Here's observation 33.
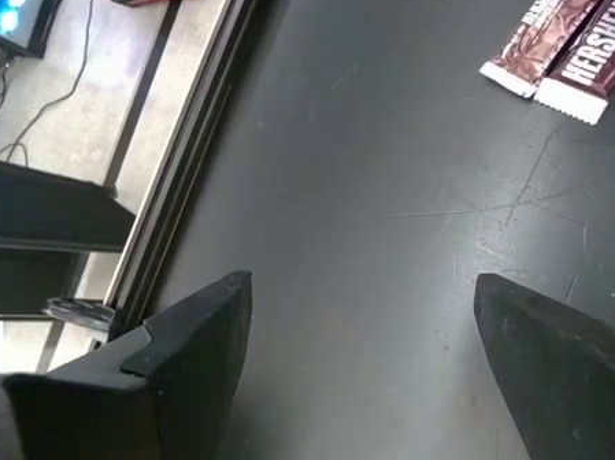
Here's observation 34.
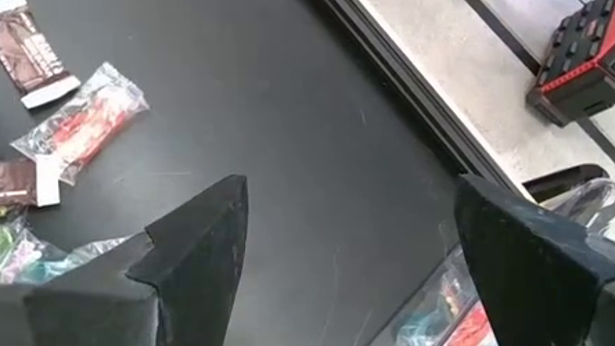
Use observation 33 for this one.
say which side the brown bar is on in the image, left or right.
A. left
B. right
B
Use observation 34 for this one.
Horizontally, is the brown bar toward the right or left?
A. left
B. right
A
